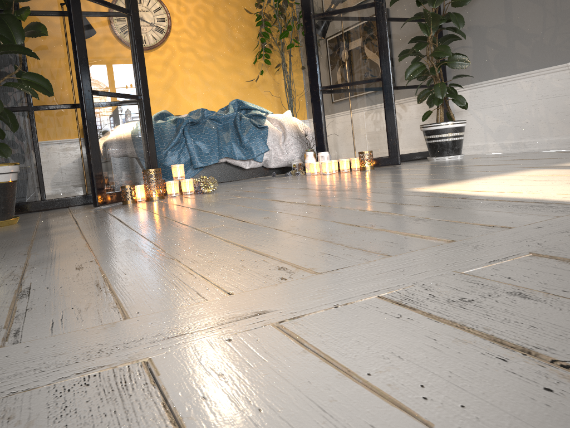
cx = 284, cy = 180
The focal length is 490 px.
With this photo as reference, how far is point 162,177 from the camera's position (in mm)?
3823

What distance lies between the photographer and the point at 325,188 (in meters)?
2.48

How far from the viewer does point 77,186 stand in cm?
315

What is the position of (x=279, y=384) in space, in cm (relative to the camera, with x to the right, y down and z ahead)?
(0, 19, 46)

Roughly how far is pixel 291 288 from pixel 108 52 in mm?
2635

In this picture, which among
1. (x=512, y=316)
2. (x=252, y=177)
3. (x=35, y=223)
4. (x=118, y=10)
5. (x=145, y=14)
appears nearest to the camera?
(x=512, y=316)

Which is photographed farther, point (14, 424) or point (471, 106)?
point (471, 106)

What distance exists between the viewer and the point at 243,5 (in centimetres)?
643

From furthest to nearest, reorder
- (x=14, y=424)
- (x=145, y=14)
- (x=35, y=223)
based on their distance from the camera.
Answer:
(x=145, y=14)
(x=35, y=223)
(x=14, y=424)

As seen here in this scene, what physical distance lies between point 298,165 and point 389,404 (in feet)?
11.9

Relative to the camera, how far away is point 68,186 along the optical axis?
3.13m

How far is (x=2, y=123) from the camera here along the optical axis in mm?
2967

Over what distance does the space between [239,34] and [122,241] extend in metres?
5.36

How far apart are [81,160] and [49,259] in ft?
6.70

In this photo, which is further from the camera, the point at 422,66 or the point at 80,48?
the point at 422,66

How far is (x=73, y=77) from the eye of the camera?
3.13m

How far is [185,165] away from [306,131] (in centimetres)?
118

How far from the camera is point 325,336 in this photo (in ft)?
1.84

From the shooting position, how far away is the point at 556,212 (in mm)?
1166

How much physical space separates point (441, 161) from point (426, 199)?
219 cm

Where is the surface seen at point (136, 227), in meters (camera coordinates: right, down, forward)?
(-0.53, 0.17, 1.76)

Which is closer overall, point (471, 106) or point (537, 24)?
point (537, 24)

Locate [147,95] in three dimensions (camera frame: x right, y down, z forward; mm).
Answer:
(-925, -568, 3305)
